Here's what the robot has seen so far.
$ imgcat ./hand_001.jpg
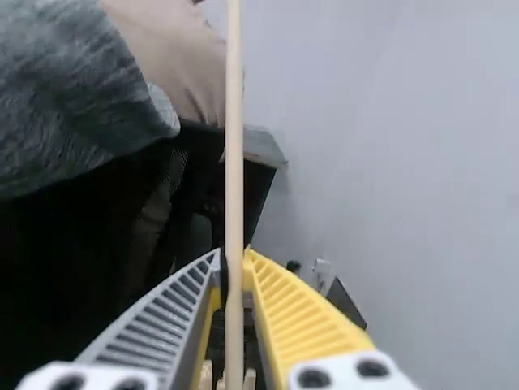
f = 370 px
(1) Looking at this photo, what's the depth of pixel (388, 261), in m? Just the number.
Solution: 1.088
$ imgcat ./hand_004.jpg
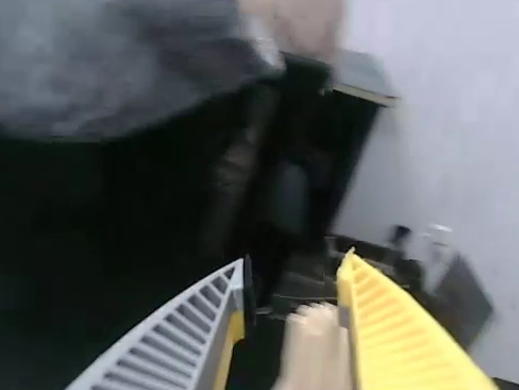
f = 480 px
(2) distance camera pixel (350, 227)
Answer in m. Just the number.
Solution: 1.736
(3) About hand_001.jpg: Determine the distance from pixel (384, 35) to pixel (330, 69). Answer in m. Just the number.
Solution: 0.221
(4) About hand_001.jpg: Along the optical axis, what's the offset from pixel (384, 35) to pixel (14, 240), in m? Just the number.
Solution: -0.917
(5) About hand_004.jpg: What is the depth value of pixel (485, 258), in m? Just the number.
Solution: 1.278
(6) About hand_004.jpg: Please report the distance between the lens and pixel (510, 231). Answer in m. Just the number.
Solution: 1.205
